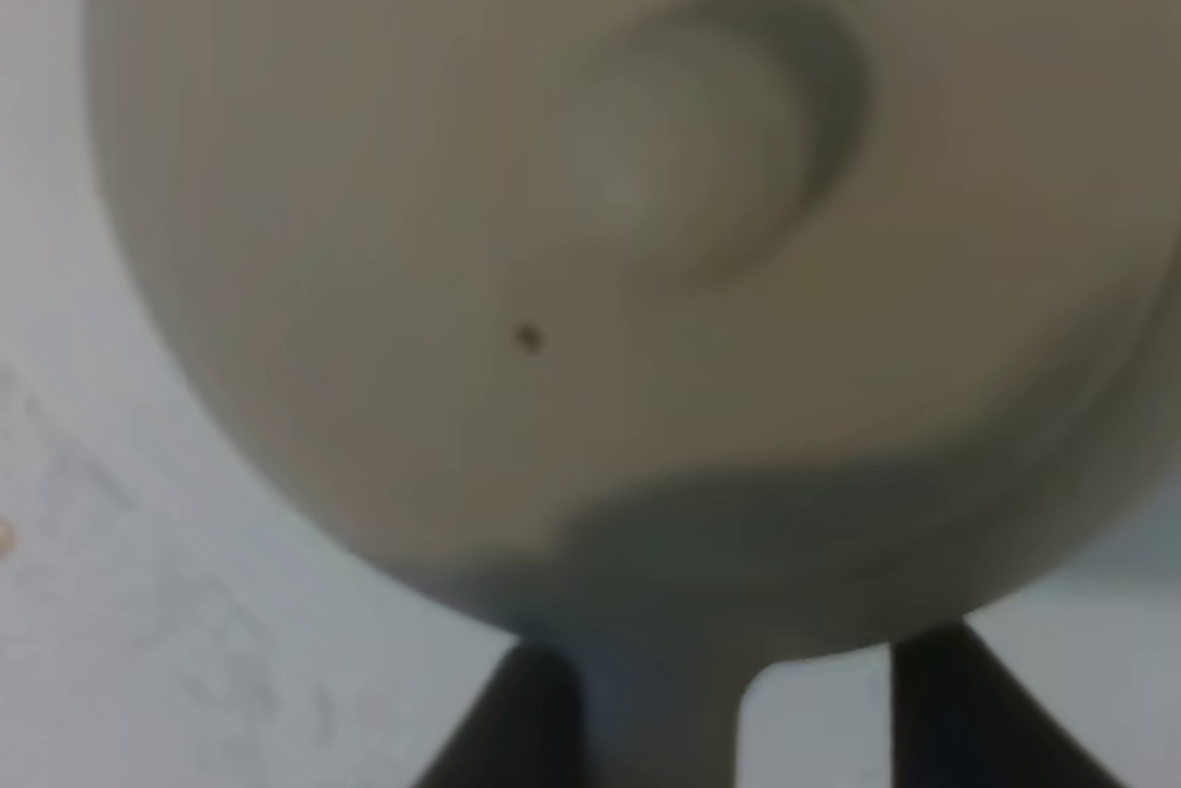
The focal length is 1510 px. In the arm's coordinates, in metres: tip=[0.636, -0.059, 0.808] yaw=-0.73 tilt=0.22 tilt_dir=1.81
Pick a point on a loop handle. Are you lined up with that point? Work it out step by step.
Loop handle: at (660, 764)
Going straight down, the gripper lands at: (700, 695)
Gap right in the image ≈ -0.001 m
Gap up in the image ≈ 0.001 m
Image right, in the arm's axes = (cos(yaw), sin(yaw)) = (cos(-0.73), sin(-0.73)) = (0.745, -0.667)
Image up, in the arm's axes = (-sin(yaw), cos(yaw)) = (0.667, 0.745)
Move = gap right × image right + gap up × image up = -0.001 × (0.745, -0.667) + 0.001 × (0.667, 0.745) = (0.000, 0.001) m
New position = tip + move = (0.636, -0.059) + (0.000, 0.001) = (0.636, -0.058) m
Length of the move = √(0.000² + 0.001²) = 0.001 m
Lined up (within 0.02 m)? 0.001 < 0.02, so yes
